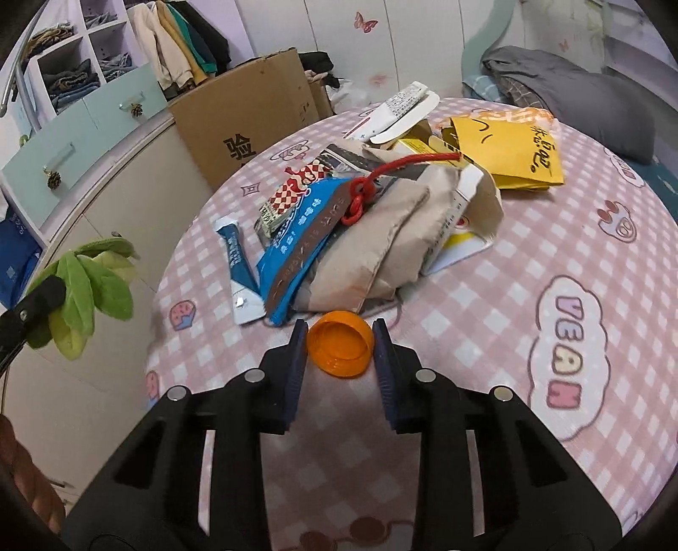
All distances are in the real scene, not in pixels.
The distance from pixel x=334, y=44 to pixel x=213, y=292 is one hundred forty-four centimetres.
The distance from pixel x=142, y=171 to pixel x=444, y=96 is one hundred fifty centimetres.
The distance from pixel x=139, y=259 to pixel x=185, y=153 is forty-six centimetres.
